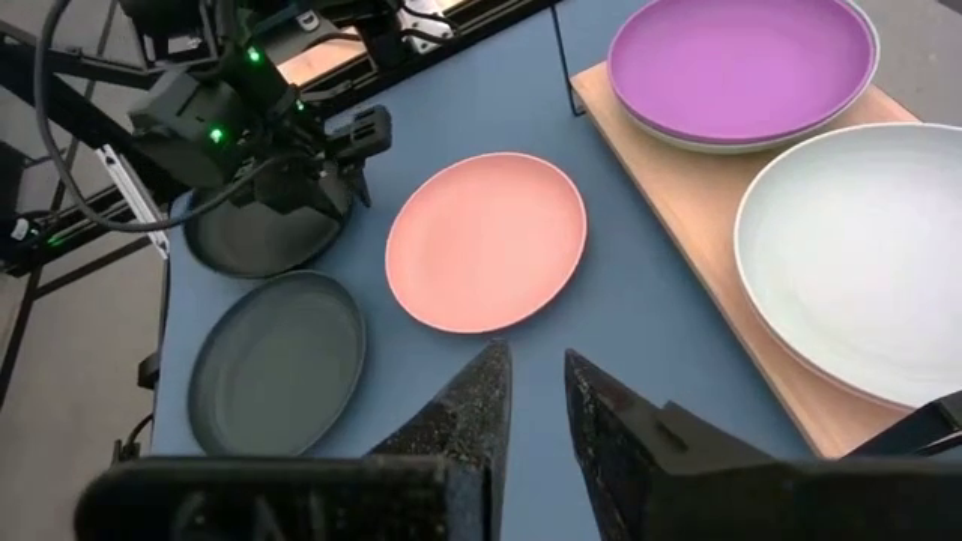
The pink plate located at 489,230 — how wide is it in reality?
About 19.3 centimetres.
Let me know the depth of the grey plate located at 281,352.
About 48.0 centimetres.
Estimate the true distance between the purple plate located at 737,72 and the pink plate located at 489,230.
About 25.8 centimetres.
